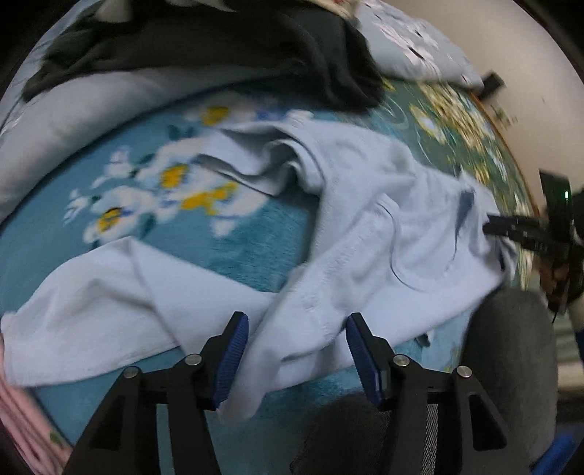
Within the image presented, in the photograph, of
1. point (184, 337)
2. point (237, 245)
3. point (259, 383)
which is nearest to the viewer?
point (259, 383)

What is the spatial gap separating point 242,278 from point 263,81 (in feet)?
0.739

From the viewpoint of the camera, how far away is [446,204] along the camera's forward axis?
0.201 meters

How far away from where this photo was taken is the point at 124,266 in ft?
0.424

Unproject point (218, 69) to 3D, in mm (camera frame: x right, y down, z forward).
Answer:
(-73, -175, 148)

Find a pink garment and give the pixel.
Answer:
[21, 420]

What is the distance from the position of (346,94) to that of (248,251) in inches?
7.96

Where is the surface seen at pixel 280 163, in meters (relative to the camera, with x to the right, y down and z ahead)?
(-0.012, -0.075, 0.173)

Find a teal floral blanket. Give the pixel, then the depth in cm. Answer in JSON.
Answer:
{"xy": [248, 234], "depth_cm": 16.3}

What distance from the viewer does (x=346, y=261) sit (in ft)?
0.441

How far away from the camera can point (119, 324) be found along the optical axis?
0.119m

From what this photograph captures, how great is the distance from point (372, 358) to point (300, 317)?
0.049 m

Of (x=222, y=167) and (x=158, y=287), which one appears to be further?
(x=222, y=167)

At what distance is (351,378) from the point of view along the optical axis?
0.504 ft

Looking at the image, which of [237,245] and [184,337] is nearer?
[184,337]

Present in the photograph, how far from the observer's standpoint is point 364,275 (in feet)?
0.466

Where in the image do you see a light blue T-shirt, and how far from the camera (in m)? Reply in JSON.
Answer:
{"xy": [364, 234], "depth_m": 0.143}

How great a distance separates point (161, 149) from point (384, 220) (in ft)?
0.646

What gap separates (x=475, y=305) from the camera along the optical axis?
21.8 cm

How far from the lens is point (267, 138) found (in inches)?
6.74
